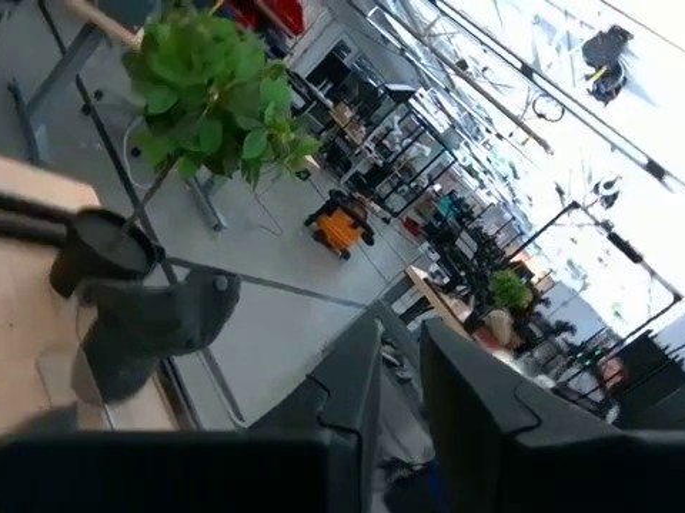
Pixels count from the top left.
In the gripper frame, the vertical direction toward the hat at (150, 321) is down.
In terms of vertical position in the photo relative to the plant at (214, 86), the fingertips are further down.
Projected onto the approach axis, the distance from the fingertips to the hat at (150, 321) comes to 31.8 centimeters.
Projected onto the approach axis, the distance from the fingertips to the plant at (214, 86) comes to 40.7 centimeters.
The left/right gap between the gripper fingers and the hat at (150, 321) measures 21.6 centimeters to the left.
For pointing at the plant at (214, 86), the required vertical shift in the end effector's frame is up.
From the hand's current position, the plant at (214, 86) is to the left.
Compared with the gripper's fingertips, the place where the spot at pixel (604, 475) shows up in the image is lower.
